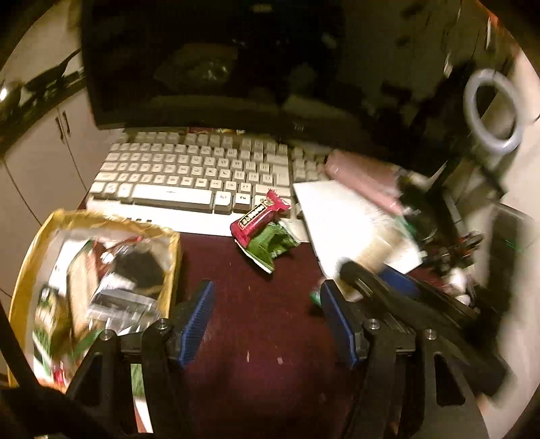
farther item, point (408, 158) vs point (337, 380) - Point (408, 158).
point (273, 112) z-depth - 27.1 centimeters.
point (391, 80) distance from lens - 20.2 centimeters.
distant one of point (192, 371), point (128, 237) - Point (128, 237).
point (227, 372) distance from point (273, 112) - 32.3 centimeters.
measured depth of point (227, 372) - 15.0 centimeters.
